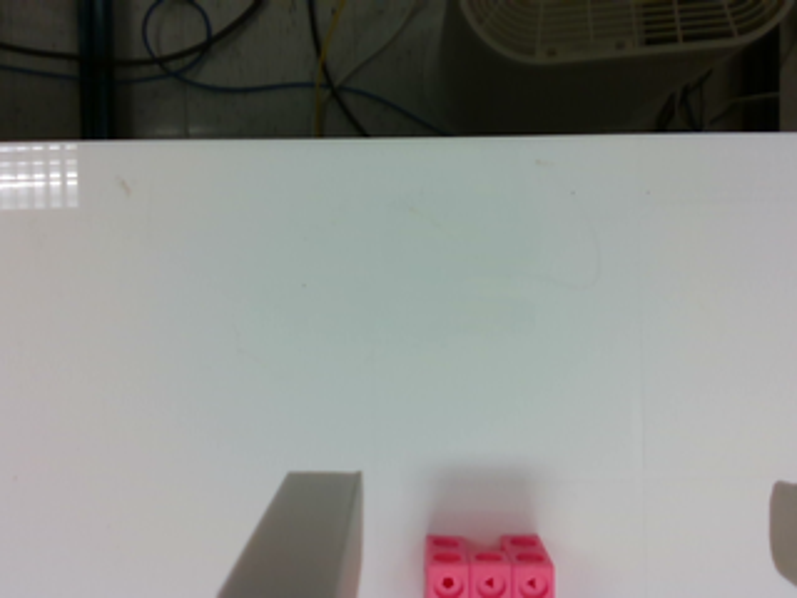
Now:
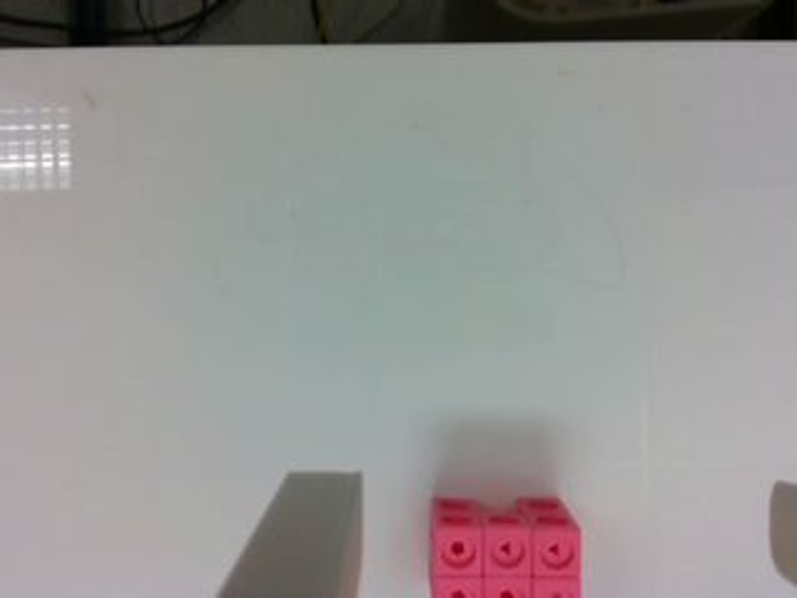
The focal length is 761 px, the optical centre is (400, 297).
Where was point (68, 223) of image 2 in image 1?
[104, 294]
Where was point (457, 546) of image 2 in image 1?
[447, 581]
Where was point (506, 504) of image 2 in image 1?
[491, 541]
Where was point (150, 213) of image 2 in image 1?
[177, 285]
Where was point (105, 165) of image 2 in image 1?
[137, 244]
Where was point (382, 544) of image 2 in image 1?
[381, 576]
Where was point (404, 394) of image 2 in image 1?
[401, 444]
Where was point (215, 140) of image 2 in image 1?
[234, 222]
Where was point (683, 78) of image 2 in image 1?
[644, 166]
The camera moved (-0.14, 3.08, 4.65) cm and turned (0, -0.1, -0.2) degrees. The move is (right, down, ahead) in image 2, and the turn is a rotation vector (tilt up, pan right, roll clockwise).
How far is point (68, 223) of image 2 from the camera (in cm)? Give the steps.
Same point in image 1: (104, 294)
Lens distortion: small
Without the rotation = (104, 294) rotated by (0, 0.1, 0.2) degrees = (106, 293)
Disparity in y = 293 − 223 = 70 px
Pixels from centre = 293 − 297 = -4 px
Depth = (focal length × move down − pixels from centre × move ahead) ÷ disparity = (761 × 3.08 − (-4) × 4.65) ÷ 70 = (2343.88 − (-18.6)) ÷ 70 = 2362.48 ÷ 70 = 33.7 cm
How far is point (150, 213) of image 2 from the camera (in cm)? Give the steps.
Same point in image 1: (177, 285)
Lens distortion: small
Without the rotation = (177, 285) rotated by (0, 0.1, 0.2) degrees = (178, 284)
Disparity in y = 284 − 213 = 71 px
Pixels from centre = 284 − 297 = -13 px
Depth = (focal length × move down − pixels from centre × move ahead) ÷ disparity = (761 × 3.08 − (-13) × 4.65) ÷ 71 = (2343.88 − (-60.45)) ÷ 71 = 2404.33 ÷ 71 = 33.9 cm
